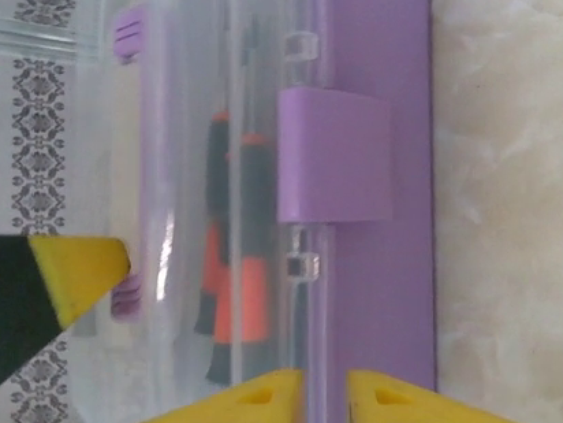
**Question:** Estimate the distance between the camera and the spot at (536, 260).
Options: 11.3 inches | 7.8 inches
**Answer:** 7.8 inches

**Question:** What's the z-distance of the spot at (41, 185) from the camera?
Options: 3.1 inches | 32.0 inches | 6.8 inches | 14.7 inches
**Answer:** 32.0 inches

**Question:** Give the depth of the purple latch located at (332, 158) relative to the camera.
Options: 7.6 inches | 5.4 inches
**Answer:** 7.6 inches

**Question:** From the camera's point of view, is the spot at (532, 43) more than 20 inches away?
Options: No | Yes
**Answer:** No

**Question:** What's the depth to the spot at (371, 359)?
Options: 4.1 inches | 2.0 inches | 8.4 inches
**Answer:** 8.4 inches

**Question:** Could you work out the distance between the spot at (371, 359) and the spot at (552, 338)?
Options: 4.8 inches | 2.7 inches
**Answer:** 2.7 inches

